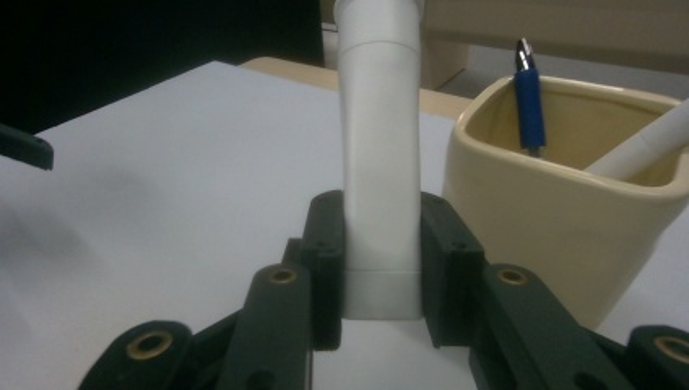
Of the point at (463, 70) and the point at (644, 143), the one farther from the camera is the point at (463, 70).
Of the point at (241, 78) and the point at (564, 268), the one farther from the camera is the point at (241, 78).
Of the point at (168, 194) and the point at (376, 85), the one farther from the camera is the point at (168, 194).
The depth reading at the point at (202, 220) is 288mm.
